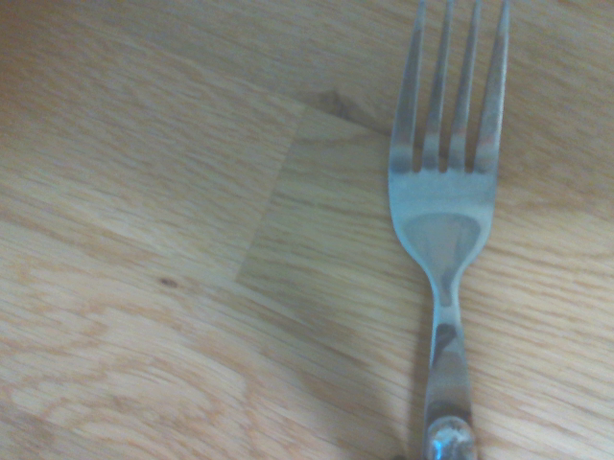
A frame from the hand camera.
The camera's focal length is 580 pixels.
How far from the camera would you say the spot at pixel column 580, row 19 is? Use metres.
0.150 m
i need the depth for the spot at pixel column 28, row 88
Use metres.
0.153 m
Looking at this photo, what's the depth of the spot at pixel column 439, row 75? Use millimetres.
151 mm
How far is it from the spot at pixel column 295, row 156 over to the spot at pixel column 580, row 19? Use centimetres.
8.1 cm
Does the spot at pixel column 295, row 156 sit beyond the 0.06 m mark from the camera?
yes
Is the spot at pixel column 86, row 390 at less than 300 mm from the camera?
yes
